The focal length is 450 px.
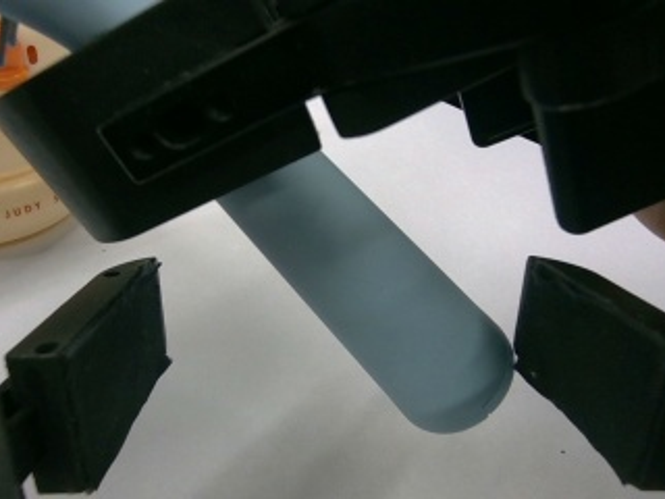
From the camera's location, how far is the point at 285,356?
18.8cm

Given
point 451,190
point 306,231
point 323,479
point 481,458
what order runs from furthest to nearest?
point 451,190 → point 481,458 → point 323,479 → point 306,231

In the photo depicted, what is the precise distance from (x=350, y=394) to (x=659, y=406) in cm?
12.6

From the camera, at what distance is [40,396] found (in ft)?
0.211

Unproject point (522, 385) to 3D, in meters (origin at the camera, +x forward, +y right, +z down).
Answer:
(0.205, 0.084, 0.061)

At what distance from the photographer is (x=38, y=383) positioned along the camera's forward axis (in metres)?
0.064

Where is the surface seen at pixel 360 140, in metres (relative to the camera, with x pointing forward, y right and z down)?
(0.355, 0.021, -0.085)

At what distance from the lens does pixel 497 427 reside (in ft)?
0.613

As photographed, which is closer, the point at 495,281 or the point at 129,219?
the point at 129,219

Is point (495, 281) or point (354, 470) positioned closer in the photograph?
point (354, 470)

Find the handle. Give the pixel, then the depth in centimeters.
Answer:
(406, 312), 10.3 centimeters

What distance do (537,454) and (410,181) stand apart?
7.56 inches

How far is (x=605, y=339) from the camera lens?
7.7 cm

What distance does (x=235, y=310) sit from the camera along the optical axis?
0.657ft

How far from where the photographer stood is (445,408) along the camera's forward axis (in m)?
0.095

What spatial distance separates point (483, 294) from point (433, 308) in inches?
6.45

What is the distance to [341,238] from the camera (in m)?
0.086

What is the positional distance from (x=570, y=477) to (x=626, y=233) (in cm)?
21.4
